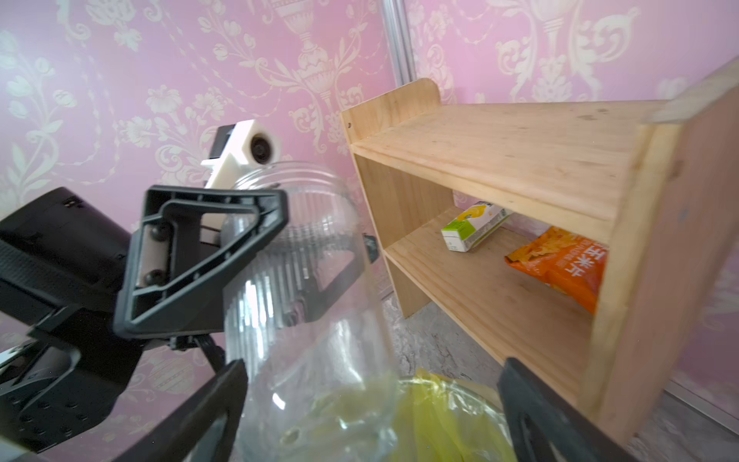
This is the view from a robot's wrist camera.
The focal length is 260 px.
From the end effector fingertips to the orange snack bag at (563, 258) it is 356 mm.
